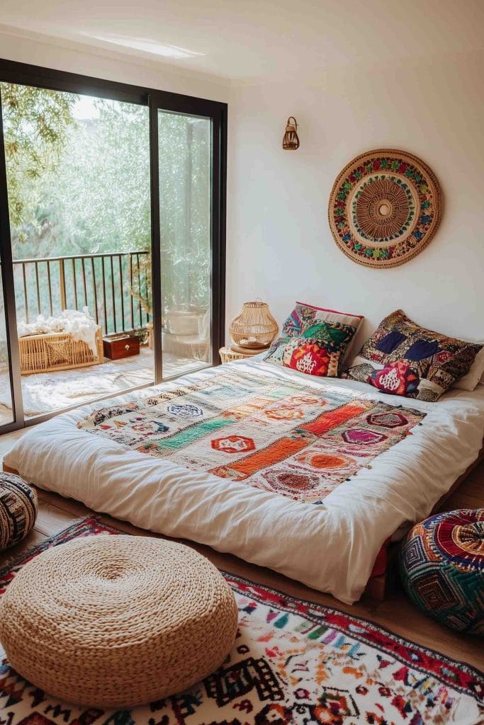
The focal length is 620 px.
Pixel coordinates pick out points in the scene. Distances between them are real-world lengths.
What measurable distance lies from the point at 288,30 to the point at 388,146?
1.17m

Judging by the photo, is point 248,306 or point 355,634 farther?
point 248,306

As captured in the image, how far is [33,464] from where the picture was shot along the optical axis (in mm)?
3035

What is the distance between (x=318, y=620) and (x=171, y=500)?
2.57 ft

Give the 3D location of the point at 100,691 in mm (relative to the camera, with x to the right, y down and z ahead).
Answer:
(-393, 918, 1733)

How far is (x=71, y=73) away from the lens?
383 centimetres

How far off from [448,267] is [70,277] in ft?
12.7

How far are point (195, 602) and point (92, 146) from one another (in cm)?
521

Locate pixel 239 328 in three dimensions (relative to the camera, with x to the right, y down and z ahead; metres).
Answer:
(-0.02, -0.27, 4.93)

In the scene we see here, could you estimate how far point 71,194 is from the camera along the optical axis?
20.5 ft

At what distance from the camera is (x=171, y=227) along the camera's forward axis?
188 inches

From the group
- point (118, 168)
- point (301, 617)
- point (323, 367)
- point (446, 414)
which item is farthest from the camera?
point (118, 168)

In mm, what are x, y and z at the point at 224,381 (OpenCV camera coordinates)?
(-109, 125, 3994)

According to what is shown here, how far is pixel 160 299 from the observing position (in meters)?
4.78

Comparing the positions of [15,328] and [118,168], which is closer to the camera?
[15,328]

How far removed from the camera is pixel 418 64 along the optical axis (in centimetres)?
393

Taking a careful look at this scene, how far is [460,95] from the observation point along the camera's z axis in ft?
12.5

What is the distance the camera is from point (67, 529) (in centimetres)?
273

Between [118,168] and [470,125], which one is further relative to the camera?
[118,168]

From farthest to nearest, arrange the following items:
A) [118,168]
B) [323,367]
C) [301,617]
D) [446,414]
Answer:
[118,168], [323,367], [446,414], [301,617]

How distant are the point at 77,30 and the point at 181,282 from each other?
1974mm

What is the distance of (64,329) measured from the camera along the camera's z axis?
19.0ft

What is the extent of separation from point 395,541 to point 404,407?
1.22 meters
